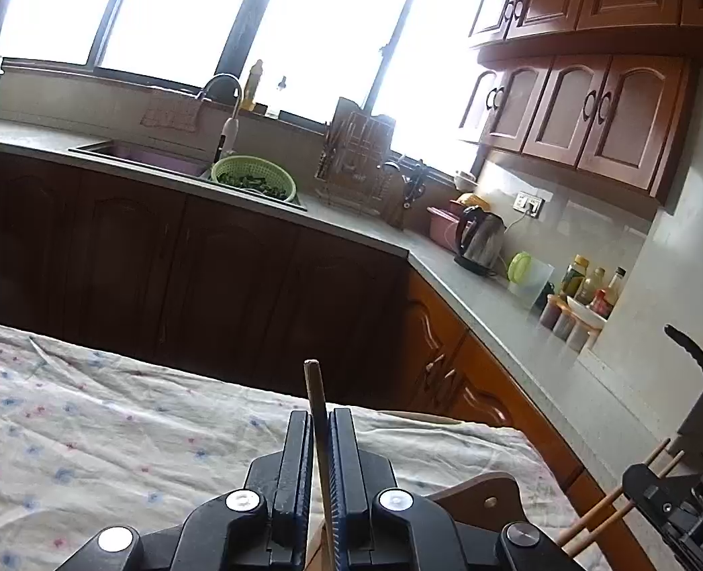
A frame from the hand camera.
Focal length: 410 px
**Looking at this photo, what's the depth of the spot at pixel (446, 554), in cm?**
6.0

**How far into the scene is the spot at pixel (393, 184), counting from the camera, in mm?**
1638

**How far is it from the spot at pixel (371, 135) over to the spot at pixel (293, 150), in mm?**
327

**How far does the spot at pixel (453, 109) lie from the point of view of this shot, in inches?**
73.4

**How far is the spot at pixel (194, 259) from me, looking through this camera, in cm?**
120.3

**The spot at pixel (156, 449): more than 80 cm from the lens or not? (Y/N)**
N

